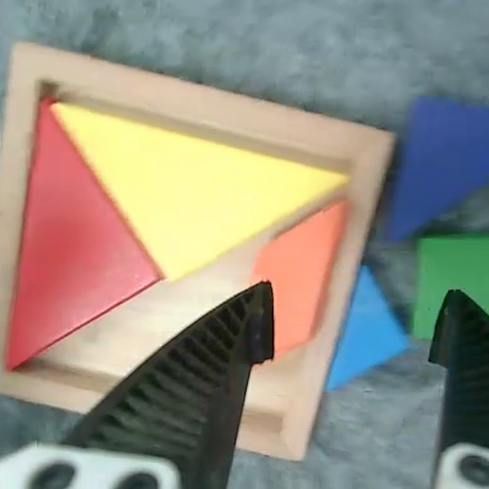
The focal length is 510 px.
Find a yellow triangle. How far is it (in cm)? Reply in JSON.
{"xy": [194, 195], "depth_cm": 16.9}
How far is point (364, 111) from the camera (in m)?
0.170
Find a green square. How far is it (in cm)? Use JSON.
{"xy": [487, 266], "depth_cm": 16.8}
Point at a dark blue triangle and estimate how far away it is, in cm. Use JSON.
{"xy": [459, 145], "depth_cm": 16.3}
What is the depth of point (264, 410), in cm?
18.8
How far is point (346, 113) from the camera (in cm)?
17.1
